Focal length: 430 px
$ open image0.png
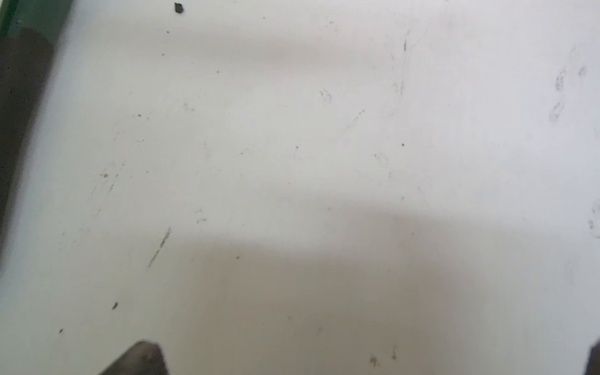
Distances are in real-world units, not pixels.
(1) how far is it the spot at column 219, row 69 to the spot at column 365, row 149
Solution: 7.4cm.
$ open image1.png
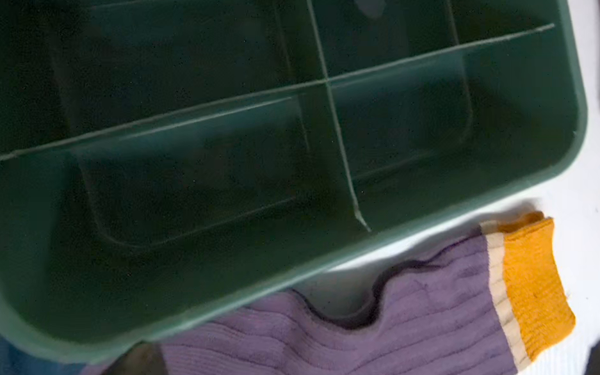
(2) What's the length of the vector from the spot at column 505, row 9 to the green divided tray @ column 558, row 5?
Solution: 3.3cm.
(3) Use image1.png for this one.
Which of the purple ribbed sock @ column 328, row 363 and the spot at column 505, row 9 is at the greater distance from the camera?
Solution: The purple ribbed sock @ column 328, row 363.
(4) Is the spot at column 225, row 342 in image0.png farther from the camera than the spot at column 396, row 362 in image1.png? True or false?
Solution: False.
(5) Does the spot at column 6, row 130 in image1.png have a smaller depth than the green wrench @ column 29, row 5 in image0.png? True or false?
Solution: True.
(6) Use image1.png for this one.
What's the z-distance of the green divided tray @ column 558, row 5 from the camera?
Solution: 17.4cm.
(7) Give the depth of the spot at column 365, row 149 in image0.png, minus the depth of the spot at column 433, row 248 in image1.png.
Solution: -8.7cm.
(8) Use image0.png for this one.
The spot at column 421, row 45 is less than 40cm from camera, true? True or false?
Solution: True.
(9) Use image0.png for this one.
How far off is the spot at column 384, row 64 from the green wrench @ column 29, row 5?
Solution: 15.6cm.
